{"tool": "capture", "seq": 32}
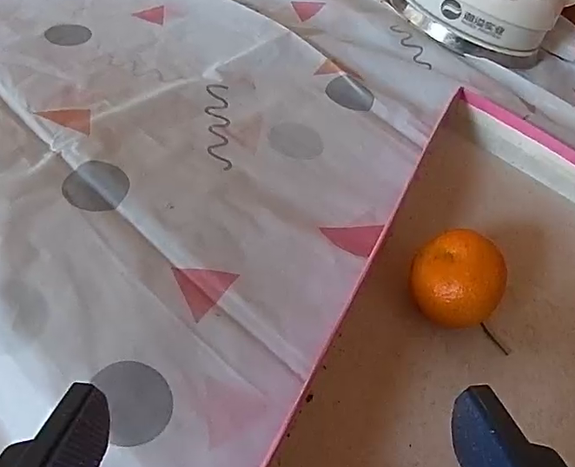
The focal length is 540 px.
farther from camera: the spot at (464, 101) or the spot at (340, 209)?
spot at (464, 101)
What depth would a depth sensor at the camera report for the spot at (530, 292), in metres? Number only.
0.248
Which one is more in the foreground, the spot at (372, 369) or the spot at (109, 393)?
spot at (109, 393)
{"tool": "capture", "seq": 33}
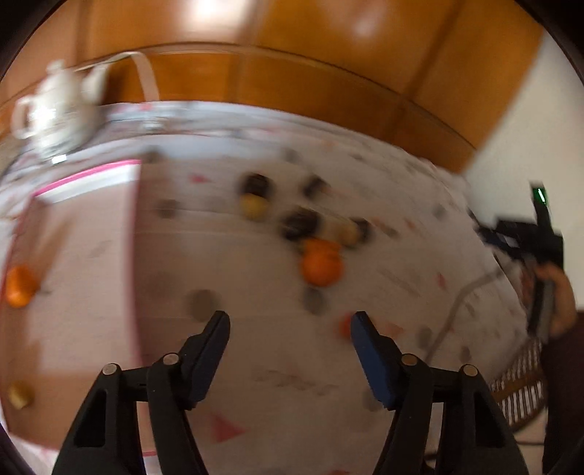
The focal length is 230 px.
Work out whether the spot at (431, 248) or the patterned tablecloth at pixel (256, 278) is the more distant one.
spot at (431, 248)
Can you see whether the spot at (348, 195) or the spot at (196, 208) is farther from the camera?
spot at (348, 195)
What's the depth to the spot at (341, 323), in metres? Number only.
0.206
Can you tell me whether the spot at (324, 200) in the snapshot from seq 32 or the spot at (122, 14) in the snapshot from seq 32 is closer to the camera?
spot at (324, 200) in the snapshot from seq 32
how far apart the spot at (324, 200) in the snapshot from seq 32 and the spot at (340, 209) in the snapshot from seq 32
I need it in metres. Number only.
0.009
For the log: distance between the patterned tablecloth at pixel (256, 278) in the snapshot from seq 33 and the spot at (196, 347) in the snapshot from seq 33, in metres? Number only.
0.131
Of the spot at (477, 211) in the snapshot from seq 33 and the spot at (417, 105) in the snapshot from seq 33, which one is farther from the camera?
spot at (477, 211) in the snapshot from seq 33
